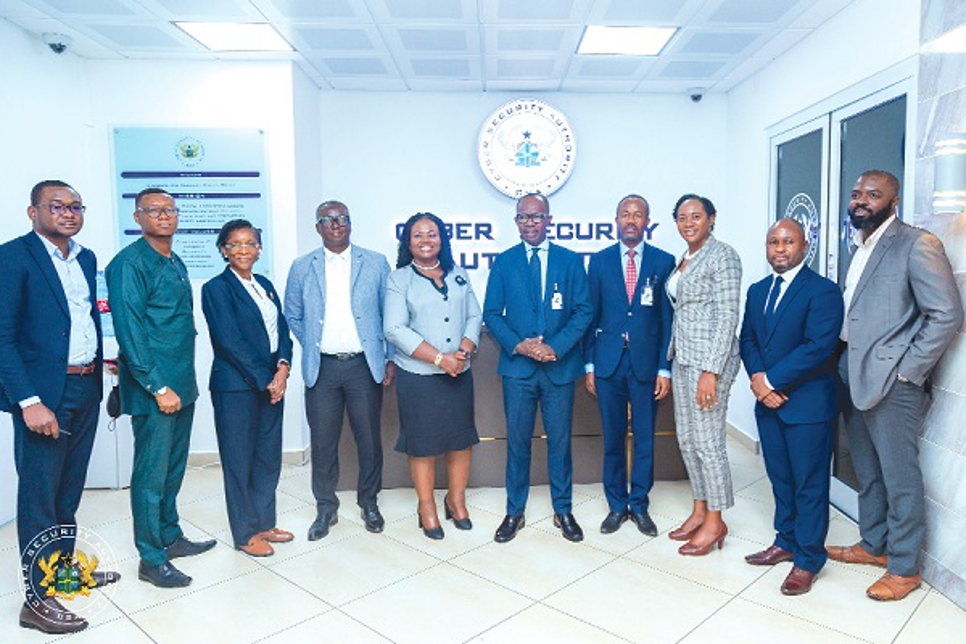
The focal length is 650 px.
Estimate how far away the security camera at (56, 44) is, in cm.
410.9
